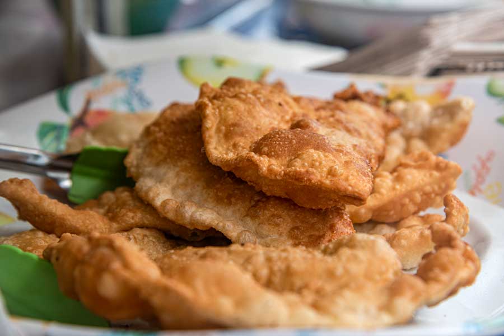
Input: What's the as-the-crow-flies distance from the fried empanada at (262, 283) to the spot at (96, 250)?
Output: 6.3 cm.
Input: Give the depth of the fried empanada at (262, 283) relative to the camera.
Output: 33.2 cm.
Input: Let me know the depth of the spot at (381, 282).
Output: 32.9 cm.
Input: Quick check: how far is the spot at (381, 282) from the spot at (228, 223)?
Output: 7.9 cm.
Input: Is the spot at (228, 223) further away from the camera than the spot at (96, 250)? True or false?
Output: True.
